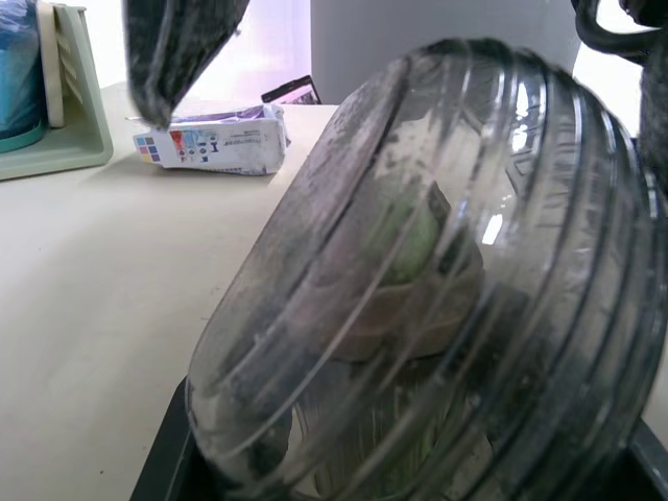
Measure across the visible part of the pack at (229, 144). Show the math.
Real size ≈ 13.4 cm
Edges: (143, 158), (286, 136)
Size in pixels = √((286 - 143)² + (158 - 136)²) = 145 px
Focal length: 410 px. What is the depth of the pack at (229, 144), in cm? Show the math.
Depth = focal length · real size / size in pixels = 410 · 13.4 / 145 = 37.9 cm
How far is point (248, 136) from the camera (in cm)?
35.3
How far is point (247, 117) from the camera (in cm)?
37.5
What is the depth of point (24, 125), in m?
0.417
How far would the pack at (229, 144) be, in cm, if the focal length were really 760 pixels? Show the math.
Depth = focal length · real size / size in pixels = 760 · 13.4 / 145 = 70.2 cm
